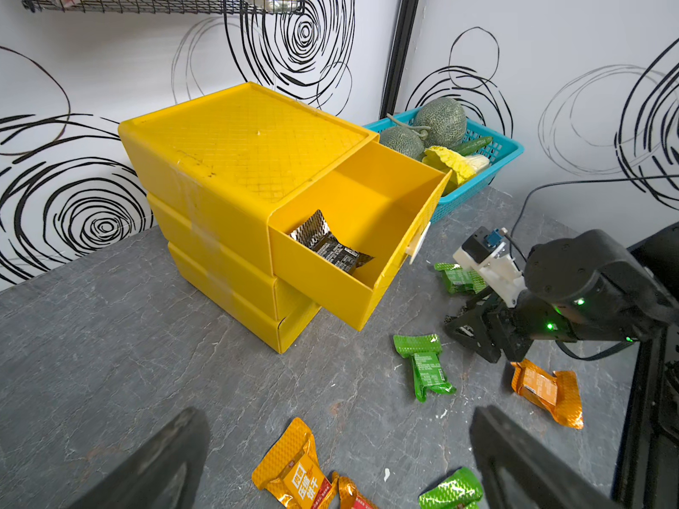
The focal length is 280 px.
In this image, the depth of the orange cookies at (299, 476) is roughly 28.2 centimeters.
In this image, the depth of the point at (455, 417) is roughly 35.2 centimeters.
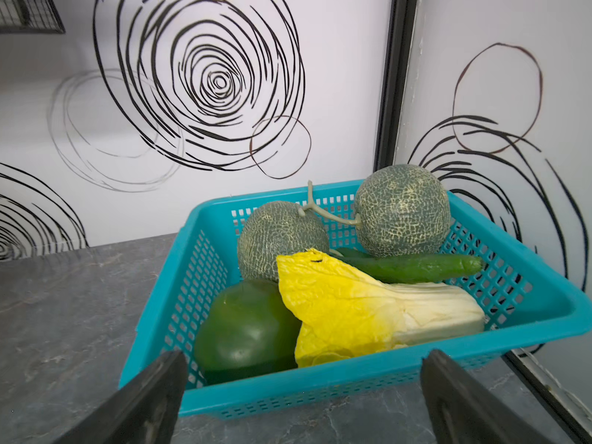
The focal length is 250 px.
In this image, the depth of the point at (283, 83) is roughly 44.5 centimeters.
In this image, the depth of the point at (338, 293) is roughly 21.6 centimeters.
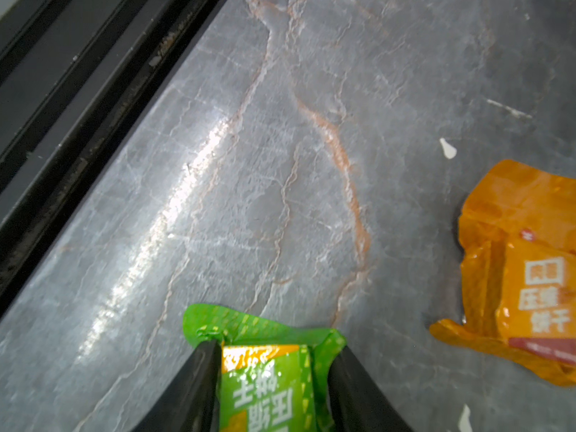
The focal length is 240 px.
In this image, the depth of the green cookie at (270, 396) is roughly 7.6 centimeters.
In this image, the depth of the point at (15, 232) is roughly 9.8 centimeters.
